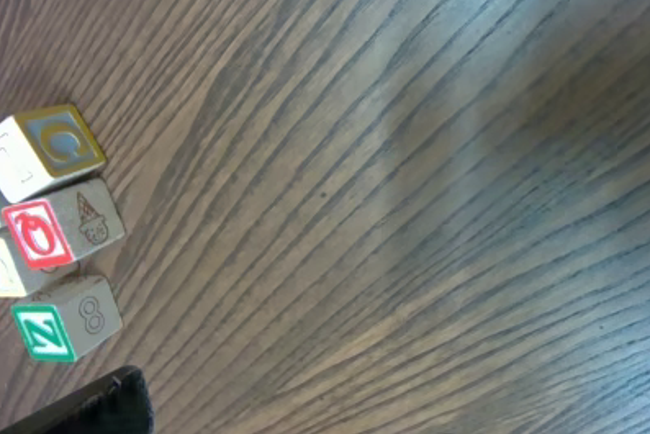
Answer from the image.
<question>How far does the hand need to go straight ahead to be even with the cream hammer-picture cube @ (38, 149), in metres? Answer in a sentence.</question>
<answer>For the fingertips to be even with the cream hammer-picture cube @ (38, 149), the arm must advance 0.129 m.</answer>
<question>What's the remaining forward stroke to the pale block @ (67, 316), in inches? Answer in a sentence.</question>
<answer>Only counting the approach direction, the pale block @ (67, 316) is forward of the fingertip plane by 5.2 in.</answer>
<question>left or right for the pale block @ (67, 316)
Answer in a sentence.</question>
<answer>Measured against the claw, the pale block @ (67, 316) lies left.</answer>
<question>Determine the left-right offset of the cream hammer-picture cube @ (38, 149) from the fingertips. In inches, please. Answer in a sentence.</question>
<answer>Relative to the jaws, the side-to-side position of the cream hammer-picture cube @ (38, 149) is 5.8 in to the left.</answer>
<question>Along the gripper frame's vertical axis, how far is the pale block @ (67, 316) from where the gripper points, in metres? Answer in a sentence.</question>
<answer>The up/down move of the end effector in its own frame that lines it up with the pale block @ (67, 316) is 0.082 m down.</answer>
